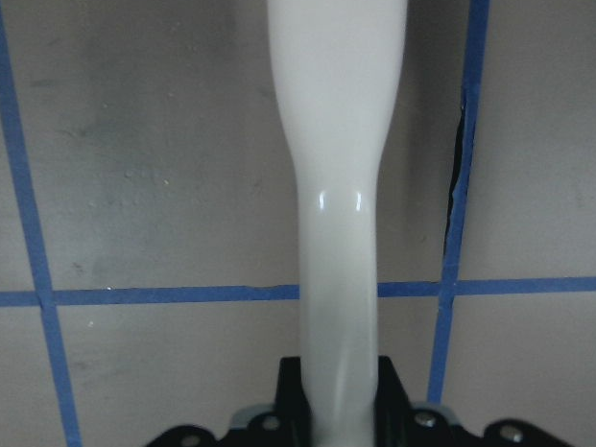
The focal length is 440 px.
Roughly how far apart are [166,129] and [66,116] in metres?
0.050

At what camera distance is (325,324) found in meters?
0.133

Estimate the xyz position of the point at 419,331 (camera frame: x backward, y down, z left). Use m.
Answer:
(-0.277, 0.068, -0.076)

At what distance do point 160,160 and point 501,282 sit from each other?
21.1 cm

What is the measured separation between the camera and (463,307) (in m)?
0.273

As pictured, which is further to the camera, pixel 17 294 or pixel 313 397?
pixel 17 294

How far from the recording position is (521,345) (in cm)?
28.4

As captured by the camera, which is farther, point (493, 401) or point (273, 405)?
point (493, 401)

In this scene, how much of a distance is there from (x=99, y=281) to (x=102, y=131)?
87 millimetres

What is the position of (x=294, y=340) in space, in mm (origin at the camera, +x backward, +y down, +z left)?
(-277, 73, 2)

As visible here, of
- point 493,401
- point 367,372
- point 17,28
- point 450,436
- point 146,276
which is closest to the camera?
point 450,436

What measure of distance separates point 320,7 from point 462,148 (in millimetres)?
141

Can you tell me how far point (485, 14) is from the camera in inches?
8.58

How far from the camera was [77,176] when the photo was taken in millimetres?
239

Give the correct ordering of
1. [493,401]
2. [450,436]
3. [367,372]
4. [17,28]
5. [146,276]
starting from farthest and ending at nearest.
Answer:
[493,401] → [146,276] → [17,28] → [367,372] → [450,436]

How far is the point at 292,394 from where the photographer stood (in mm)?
130

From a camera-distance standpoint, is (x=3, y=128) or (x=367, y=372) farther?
(x=3, y=128)

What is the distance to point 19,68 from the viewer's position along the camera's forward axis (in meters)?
0.220

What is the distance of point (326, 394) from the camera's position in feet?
0.439

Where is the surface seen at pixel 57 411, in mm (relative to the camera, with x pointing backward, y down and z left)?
(-287, 121, 155)

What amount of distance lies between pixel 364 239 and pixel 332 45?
2.29 inches

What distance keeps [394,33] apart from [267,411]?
0.380 ft

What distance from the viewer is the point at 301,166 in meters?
0.137
